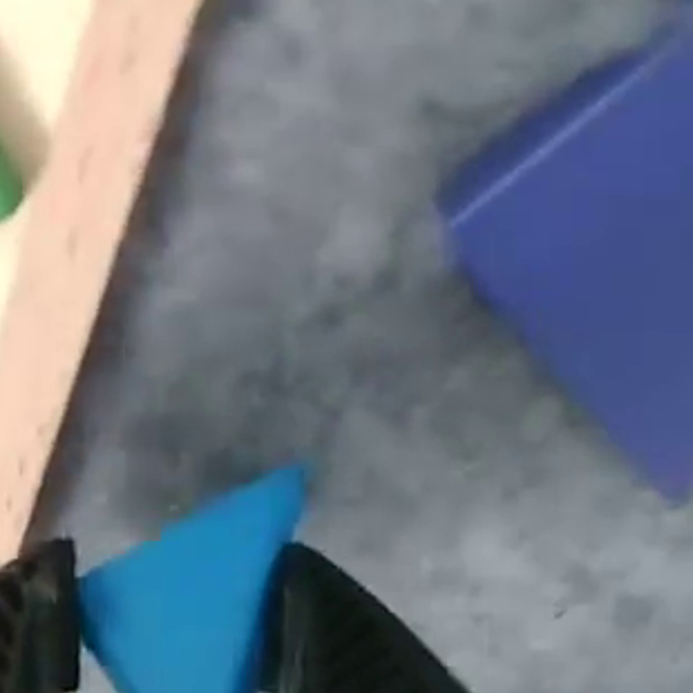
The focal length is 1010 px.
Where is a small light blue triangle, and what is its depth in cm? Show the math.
Pixel: (186, 629)
Endpoints: (79, 607), (262, 651)
Apparent size = √((262 − 79)² + (651 − 607)²) = 188 px
Real size ≈ 2.2 cm
Depth = focal length × real size / apparent size = 1010 × 2.2 / 188 = 11.8 cm
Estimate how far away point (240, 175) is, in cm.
10.9
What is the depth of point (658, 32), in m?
0.095
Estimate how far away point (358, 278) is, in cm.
11.5
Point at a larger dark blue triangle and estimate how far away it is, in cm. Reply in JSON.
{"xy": [656, 271], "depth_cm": 10.4}
